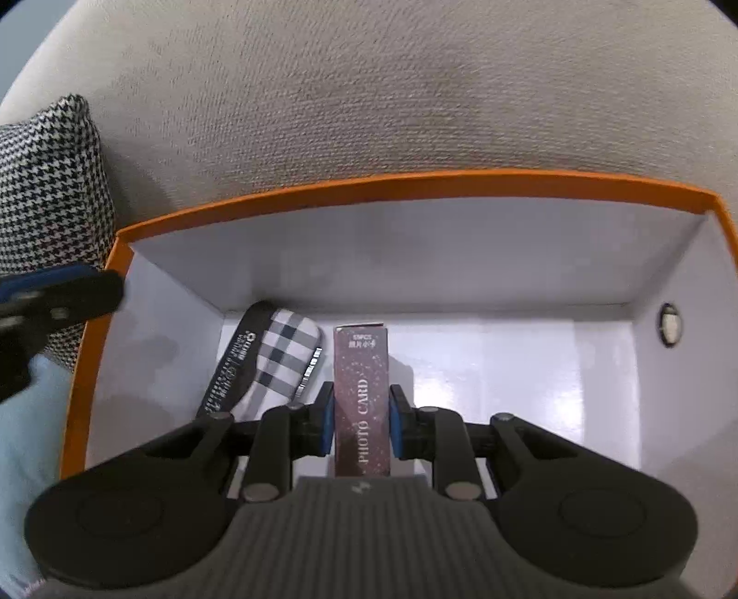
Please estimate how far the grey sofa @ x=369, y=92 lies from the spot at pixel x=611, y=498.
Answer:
0.163 meters
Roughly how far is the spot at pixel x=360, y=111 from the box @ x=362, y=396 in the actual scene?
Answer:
0.122 meters
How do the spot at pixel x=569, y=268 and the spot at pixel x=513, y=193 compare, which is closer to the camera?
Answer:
the spot at pixel x=513, y=193
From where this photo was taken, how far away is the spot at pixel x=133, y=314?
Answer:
0.175 meters
